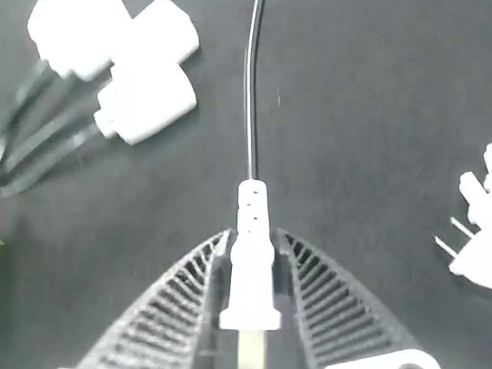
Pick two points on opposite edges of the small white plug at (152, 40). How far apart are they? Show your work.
Actual span ≈ 3.5 cm
Opposite edges: (133, 19), (171, 62)
Span in pixels = √((171 - 133)² + (62 - 19)²) = 57 px
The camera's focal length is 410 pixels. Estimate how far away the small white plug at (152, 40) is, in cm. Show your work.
Depth = focal length × actual span / span in pixels = 410 × 3.5 / 57 = 25.2 cm
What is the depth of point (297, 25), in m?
0.263
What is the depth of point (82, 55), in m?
0.253
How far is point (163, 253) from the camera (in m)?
0.222
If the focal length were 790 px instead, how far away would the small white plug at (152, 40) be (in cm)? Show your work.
Depth = focal length × actual span / span in pixels = 790 × 3.5 / 57 = 48.5 cm
